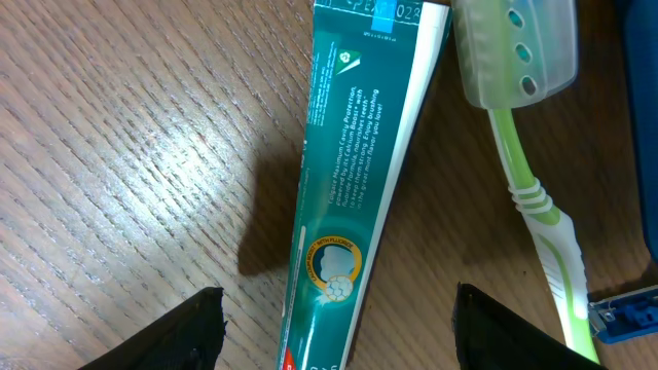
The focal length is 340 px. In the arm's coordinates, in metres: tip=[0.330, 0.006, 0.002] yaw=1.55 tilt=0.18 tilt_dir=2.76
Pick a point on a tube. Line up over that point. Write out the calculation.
Tube: at (377, 37)
Spot straight below the gripper: (327, 303)
Offset right in the picture ≈ 0.013 m
Offset up in the picture ≈ 0.071 m
Picture right, in the arm's axes = (cos(yaw), sin(yaw)) = (cos(1.55), sin(1.55)) = (0.021, 1.000)
Picture up, in the arm's axes = (-sin(yaw), cos(yaw)) = (-1.000, 0.021)
Move = offset right × picture right + offset up × picture up = 0.013 × (0.021, 1.000) + 0.071 × (-1.000, 0.021) = (-0.071, 0.014) m
Target = tip + move = (0.330, 0.006) + (-0.071, 0.014) = (0.259, 0.020) m
Length of the move = √((-0.071)² + 0.014²) = 0.072 m
Already lined up (within 0.02 m)? 0.072 ≥ 0.02, so no
